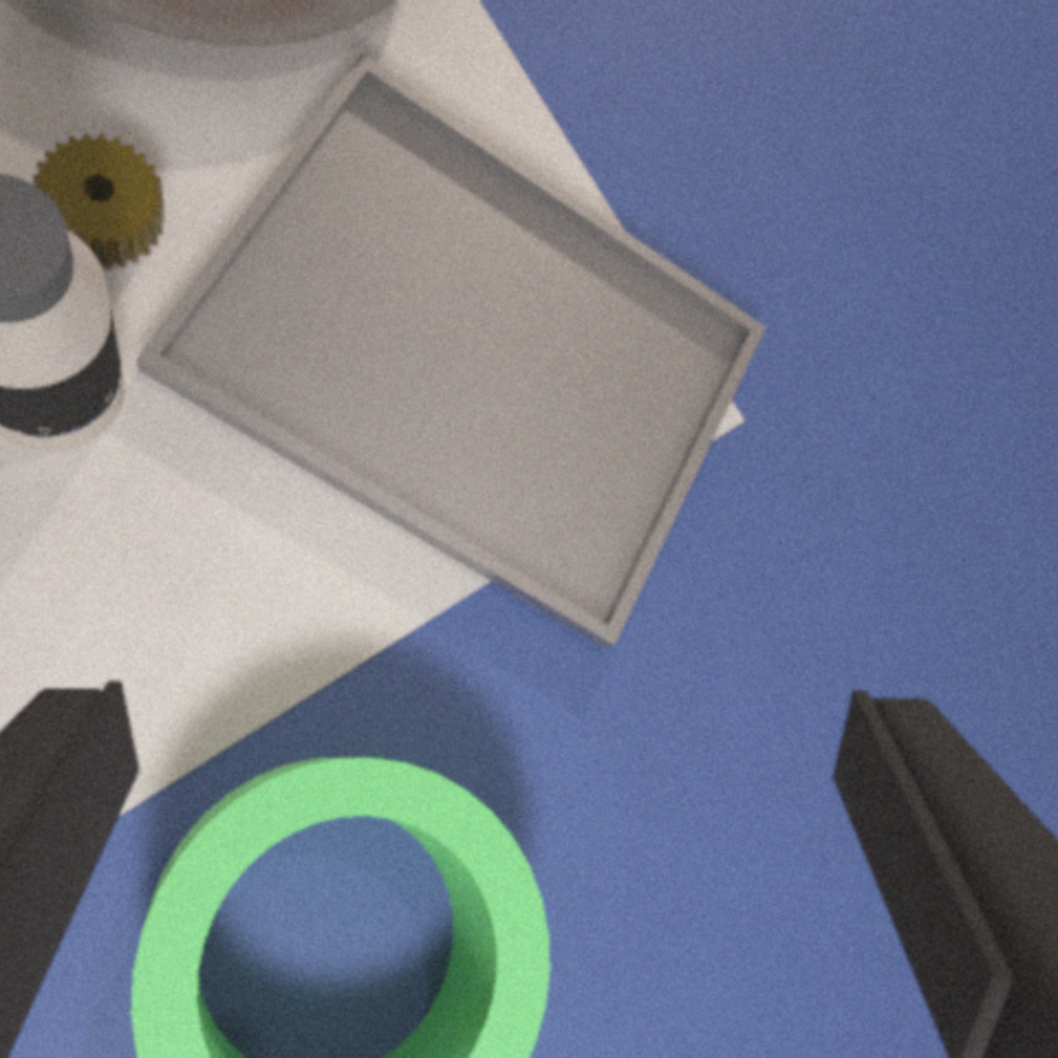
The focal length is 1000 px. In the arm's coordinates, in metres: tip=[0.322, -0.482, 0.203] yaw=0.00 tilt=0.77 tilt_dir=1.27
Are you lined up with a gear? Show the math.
Gear: at (111, 181)
Going straight down, the gripper lands at: (295, 746)
Gap right in the image ≈ -0.067 m
Gap up in the image ≈ 0.169 m
Image right, in the arm's axes = (cos(yaw), sin(yaw)) = (cos(0.00), sin(0.00)) = (1.000, 0.000)
Image up, in the arm's axes = (-sin(yaw), cos(yaw)) = (0.000, 1.000)
Move = gap right × image right + gap up × image up = -0.067 × (1.000, 0.000) + 0.169 × (0.000, 1.000) = (-0.067, 0.169) m
Goal = tip + move = (0.322, -0.482) + (-0.067, 0.169) = (0.255, -0.313) m
Distance to move = √((-0.067)² + 0.169²) = 0.182 m
Lined up (within 0.02 m)? 0.182 ≥ 0.02, so no
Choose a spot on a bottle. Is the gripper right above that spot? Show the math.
Bottle: at (18, 311)
Going straight down, the gripper lands at: (295, 746)
Gap right in the image ≈ -0.074 m
Gap up in the image ≈ 0.093 m
Image right, in the arm's axes = (cos(yaw), sin(yaw)) = (cos(0.00), sin(0.00)) = (1.000, 0.000)
Image up, in the arm's axes = (-sin(yaw), cos(yaw)) = (0.000, 1.000)
Move = gap right × image right + gap up × image up = -0.074 × (1.000, 0.000) + 0.093 × (0.000, 1.000) = (-0.074, 0.093) m
Goal = tip + move = (0.322, -0.482) + (-0.074, 0.093) = (0.248, -0.389) m
Distance to move = √((-0.074)² + 0.093²) = 0.119 m
Lined up (within 0.02 m)? 0.119 ≥ 0.02, so no
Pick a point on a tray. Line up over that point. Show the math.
Tray: at (461, 351)
Going straight down, the gripper lands at: (295, 746)
Gap right in the image ≈ 0.048 m
Gap up in the image ≈ 0.135 m
Image right, in the arm's axes = (cos(yaw), sin(yaw)) = (cos(0.00), sin(0.00)) = (1.000, 0.000)
Image up, in the arm's axes = (-sin(yaw), cos(yaw)) = (0.000, 1.000)
Move = gap right × image right + gap up × image up = 0.048 × (1.000, 0.000) + 0.135 × (0.000, 1.000) = (0.048, 0.135) m
Goal = tip + move = (0.322, -0.482) + (0.048, 0.135) = (0.370, -0.347) m
Distance to move = √(0.048² + 0.135²) = 0.143 m
Lined up before the move (within 0.02 m)? 0.143 ≥ 0.02, so no
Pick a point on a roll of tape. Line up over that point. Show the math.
Roll of tape: at (474, 876)
Going straight down, the gripper lands at: (295, 746)
Gap right in the image ≈ 0.045 m
Gap up in the image ≈ -0.033 m
Image right, in the arm's axes = (cos(yaw), sin(yaw)) = (cos(0.00), sin(0.00)) = (1.000, 0.000)
Image up, in the arm's axes = (-sin(yaw), cos(yaw)) = (0.000, 1.000)
Move = gap right × image right + gap up × image up = 0.045 × (1.000, 0.000) + (-0.033) × (0.000, 1.000) = (0.045, -0.033) m
Goal = tip + move = (0.322, -0.482) + (0.045, -0.033) = (0.367, -0.515) m
Distance to move = √(0.045² + (-0.033)²) = 0.056 m
Lined up before the move (within 0.02 m)? 0.056 ≥ 0.02, so no
